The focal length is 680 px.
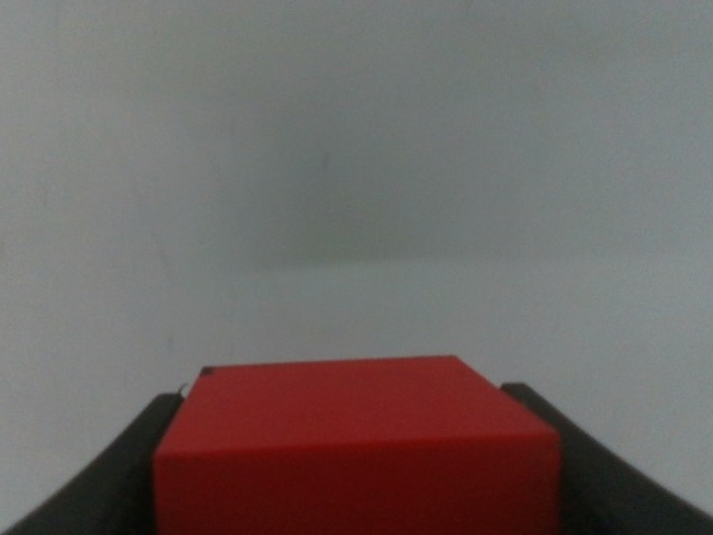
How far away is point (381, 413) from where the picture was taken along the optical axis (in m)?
0.101

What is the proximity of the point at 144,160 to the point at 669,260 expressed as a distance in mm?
167

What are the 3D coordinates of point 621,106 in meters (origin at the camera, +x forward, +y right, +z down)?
(0.222, 0.084, -0.051)

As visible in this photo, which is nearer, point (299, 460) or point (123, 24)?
point (299, 460)

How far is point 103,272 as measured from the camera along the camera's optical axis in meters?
0.196

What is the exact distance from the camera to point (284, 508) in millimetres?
87

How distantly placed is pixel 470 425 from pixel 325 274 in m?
0.115

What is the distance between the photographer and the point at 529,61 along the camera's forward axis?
0.714ft

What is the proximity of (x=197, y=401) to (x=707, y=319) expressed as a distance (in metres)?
0.181

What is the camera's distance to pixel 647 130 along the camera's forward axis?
224 millimetres

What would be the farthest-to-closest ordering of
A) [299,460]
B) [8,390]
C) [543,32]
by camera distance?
[543,32] → [8,390] → [299,460]

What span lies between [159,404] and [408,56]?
0.467 ft

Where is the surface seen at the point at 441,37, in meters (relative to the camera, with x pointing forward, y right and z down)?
(0.213, 0.026, -0.071)

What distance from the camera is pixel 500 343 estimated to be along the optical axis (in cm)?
21.5

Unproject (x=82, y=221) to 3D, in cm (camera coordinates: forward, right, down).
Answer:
(19.5, -7.9, -1.3)

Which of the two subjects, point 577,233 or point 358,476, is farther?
point 577,233

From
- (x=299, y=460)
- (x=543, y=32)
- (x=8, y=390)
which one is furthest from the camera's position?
(x=543, y=32)

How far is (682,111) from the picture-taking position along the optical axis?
0.226m

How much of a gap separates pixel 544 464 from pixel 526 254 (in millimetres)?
130

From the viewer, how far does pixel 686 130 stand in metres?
0.226

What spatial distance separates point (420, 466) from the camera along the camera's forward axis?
0.090m

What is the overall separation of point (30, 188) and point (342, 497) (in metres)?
0.148

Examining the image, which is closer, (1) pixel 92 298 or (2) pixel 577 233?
(1) pixel 92 298
